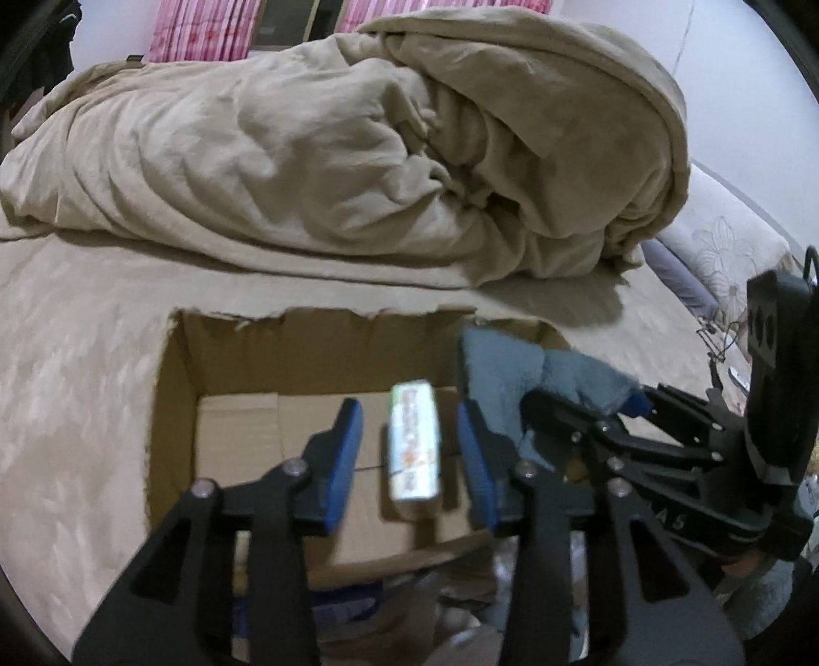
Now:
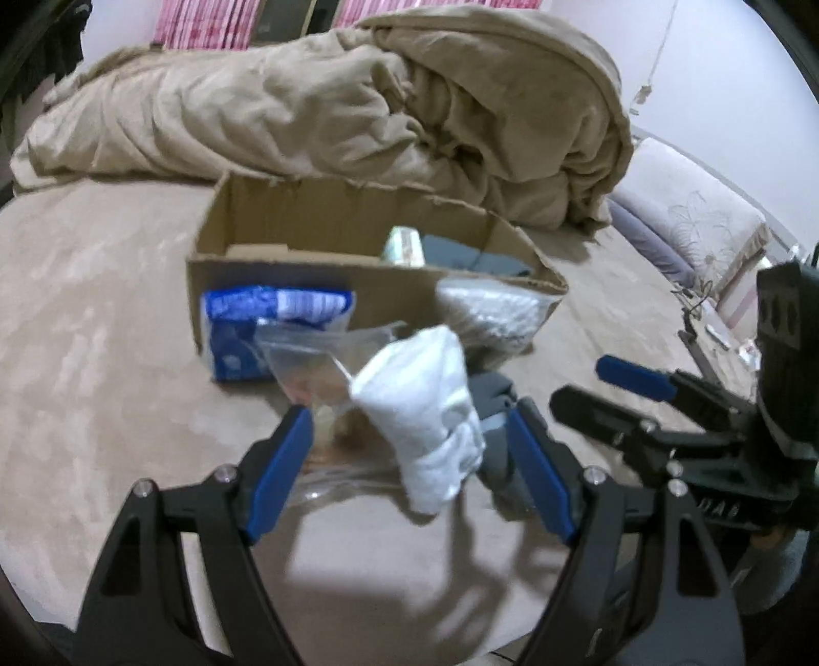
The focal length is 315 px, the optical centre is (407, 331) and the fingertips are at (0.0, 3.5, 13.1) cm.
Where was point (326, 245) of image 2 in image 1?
[329, 385]
